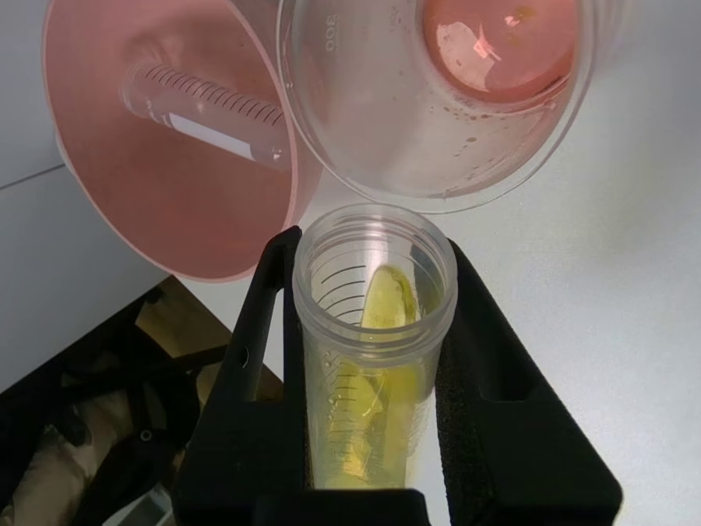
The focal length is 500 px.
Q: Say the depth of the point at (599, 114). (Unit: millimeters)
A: approx. 211 millimetres
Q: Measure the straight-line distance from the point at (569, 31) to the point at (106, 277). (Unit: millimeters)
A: approx. 626 millimetres
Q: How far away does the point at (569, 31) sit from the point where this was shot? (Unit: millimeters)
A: approx. 199 millimetres
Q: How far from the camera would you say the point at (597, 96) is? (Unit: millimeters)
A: approx. 208 millimetres
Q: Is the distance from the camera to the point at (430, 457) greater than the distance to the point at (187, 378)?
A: nope
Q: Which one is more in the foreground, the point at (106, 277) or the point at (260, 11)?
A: the point at (260, 11)
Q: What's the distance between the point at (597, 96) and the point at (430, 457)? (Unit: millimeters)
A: approx. 253 millimetres
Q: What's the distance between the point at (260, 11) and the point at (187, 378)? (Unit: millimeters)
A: approx. 1100 millimetres
